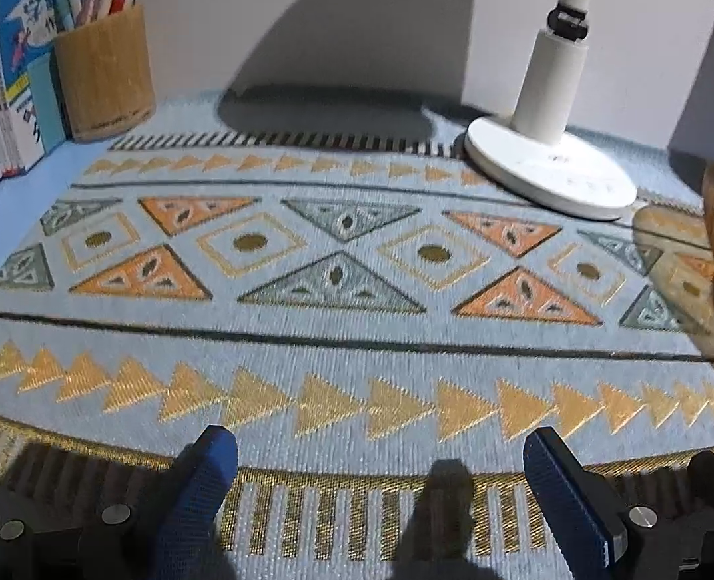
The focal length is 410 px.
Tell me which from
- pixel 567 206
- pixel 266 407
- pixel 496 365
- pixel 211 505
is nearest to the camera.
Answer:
pixel 211 505

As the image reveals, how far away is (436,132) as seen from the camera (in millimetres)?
343

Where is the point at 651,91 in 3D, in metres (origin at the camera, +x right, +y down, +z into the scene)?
(0.321, -0.230, 0.329)

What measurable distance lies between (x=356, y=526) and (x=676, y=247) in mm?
322

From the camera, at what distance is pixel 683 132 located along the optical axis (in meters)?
0.352

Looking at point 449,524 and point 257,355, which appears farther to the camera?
point 257,355

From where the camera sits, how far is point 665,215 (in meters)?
0.298

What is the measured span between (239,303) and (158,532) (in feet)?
0.414

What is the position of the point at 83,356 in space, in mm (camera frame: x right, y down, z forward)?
(-123, 27, 152)

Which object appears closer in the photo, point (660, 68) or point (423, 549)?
point (423, 549)

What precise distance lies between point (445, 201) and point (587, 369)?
14.1 centimetres

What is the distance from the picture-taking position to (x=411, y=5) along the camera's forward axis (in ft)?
1.028

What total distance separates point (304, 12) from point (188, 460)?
0.384m

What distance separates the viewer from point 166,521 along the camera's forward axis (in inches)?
2.64

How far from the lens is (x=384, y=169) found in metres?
0.283

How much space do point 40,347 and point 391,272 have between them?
0.592 feet

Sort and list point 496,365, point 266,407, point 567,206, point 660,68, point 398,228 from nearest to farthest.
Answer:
point 266,407 < point 496,365 < point 398,228 < point 567,206 < point 660,68

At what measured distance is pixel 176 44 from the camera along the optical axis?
0.336 m

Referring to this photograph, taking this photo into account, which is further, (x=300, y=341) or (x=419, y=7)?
(x=419, y=7)

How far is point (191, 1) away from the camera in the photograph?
0.305 m

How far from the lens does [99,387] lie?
143mm

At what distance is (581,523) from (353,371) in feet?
0.348

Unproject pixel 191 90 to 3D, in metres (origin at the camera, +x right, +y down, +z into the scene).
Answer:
(-0.176, -0.214, 0.373)
